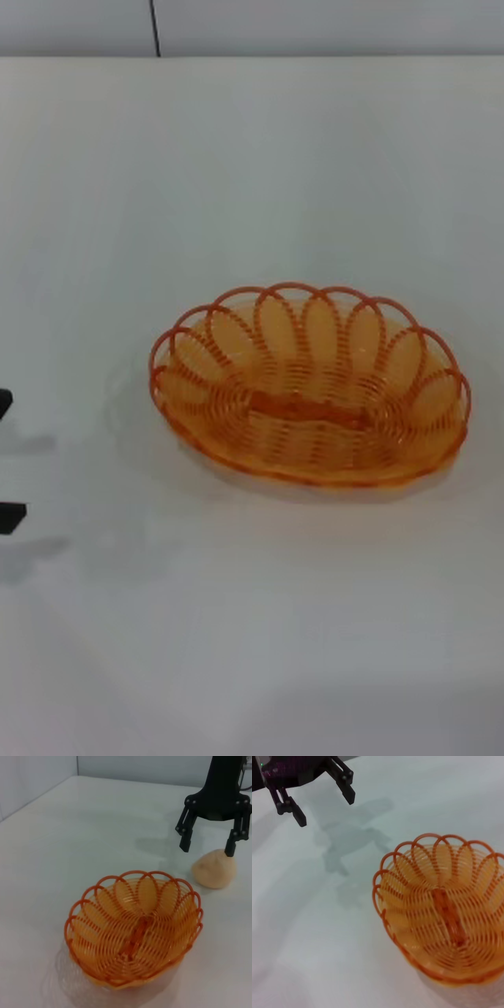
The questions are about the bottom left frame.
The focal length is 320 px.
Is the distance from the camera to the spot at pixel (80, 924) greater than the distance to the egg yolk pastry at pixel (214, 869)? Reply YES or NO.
NO
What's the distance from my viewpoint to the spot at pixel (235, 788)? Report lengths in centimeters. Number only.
40.6
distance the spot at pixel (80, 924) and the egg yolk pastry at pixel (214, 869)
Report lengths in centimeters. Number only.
20.8
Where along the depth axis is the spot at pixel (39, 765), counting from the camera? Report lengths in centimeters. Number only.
68.2
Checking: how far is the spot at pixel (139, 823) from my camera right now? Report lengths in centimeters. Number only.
63.1
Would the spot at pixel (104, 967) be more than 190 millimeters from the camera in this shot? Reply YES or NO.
YES
